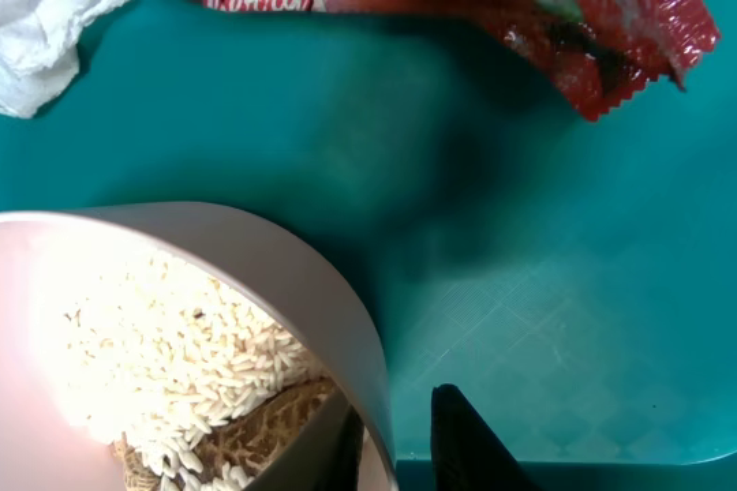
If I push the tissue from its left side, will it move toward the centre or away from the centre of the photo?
toward the centre
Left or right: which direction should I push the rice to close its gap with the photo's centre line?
right
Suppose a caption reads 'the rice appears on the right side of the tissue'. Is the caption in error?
no
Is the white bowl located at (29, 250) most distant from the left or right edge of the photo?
right
